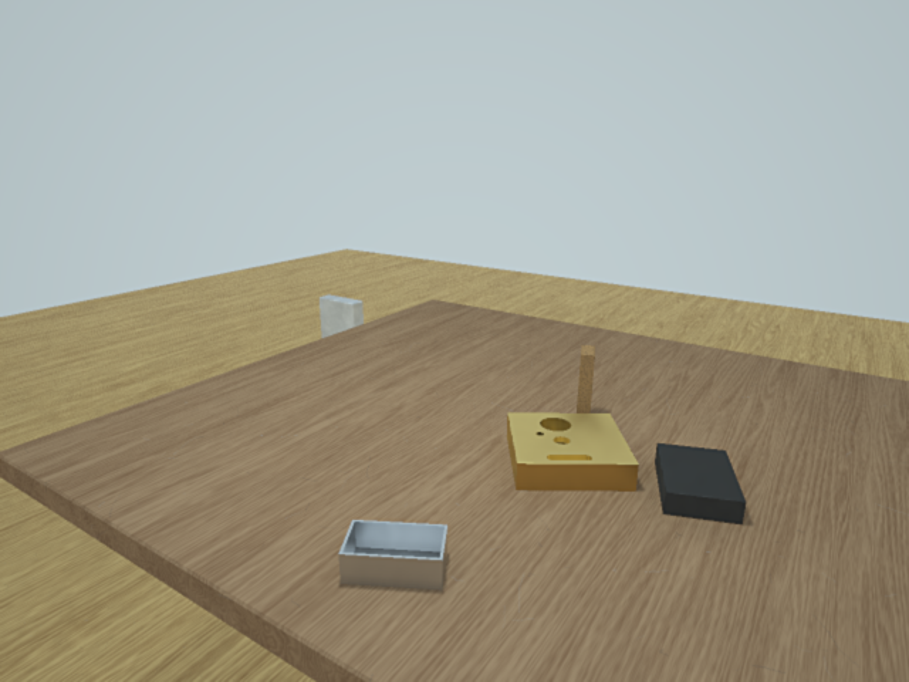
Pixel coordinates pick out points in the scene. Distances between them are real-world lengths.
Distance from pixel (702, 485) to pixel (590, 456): 9.8 centimeters
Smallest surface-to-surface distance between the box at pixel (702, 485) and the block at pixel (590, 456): 2.1 centimeters
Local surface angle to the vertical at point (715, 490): 88°
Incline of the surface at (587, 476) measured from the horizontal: 90°
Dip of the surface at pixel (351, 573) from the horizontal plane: 90°
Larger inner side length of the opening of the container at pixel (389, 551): 7.0 centimeters
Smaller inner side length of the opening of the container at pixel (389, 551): 3.7 centimeters
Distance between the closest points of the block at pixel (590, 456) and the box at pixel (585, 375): 1.6 centimeters
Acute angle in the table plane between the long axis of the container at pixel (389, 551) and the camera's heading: 86°
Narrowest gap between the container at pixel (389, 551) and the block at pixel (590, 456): 11.0 centimeters
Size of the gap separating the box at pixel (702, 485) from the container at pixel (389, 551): 19.2 centimeters
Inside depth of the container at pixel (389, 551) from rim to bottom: 2.3 centimeters
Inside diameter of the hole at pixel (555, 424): 3.2 centimeters
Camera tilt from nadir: 72°
